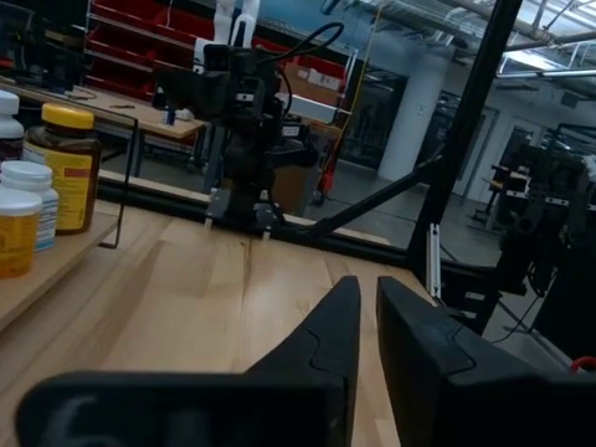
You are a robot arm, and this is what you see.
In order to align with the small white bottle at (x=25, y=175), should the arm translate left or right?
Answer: The small white bottle at (x=25, y=175)? left.
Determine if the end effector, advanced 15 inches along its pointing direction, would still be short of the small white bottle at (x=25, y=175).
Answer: No.
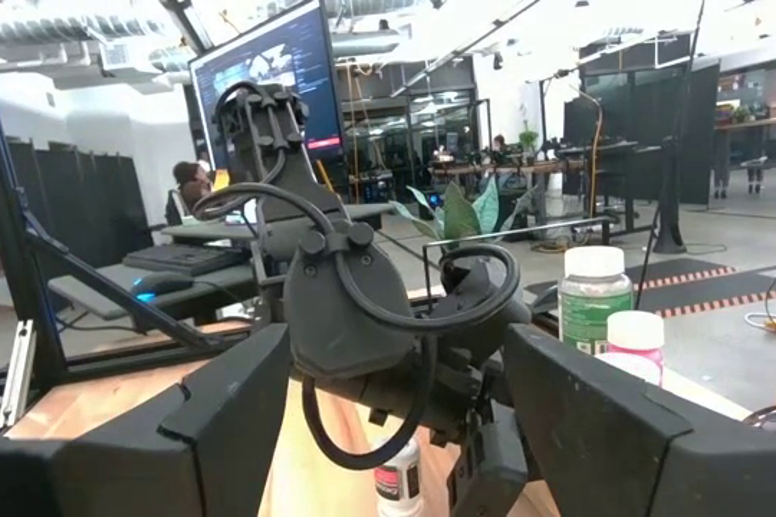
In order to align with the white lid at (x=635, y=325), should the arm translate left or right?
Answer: The white lid at (x=635, y=325)? right.
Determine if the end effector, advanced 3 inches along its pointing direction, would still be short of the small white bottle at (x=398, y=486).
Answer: Yes.
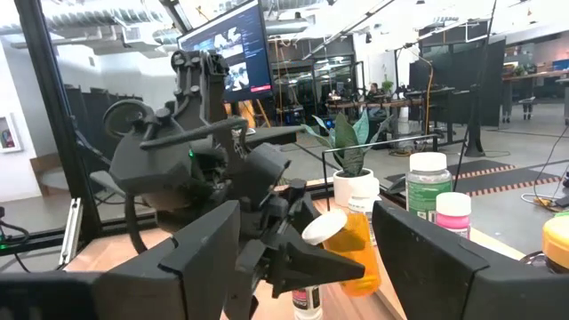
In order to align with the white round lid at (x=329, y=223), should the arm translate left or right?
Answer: The white round lid at (x=329, y=223)? right.
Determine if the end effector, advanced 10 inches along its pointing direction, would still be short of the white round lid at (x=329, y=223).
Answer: No.
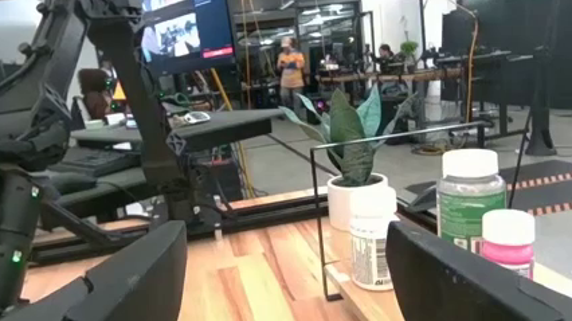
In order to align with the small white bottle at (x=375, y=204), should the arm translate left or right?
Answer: The small white bottle at (x=375, y=204)? right.
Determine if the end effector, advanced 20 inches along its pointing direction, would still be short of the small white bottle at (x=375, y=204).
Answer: No.
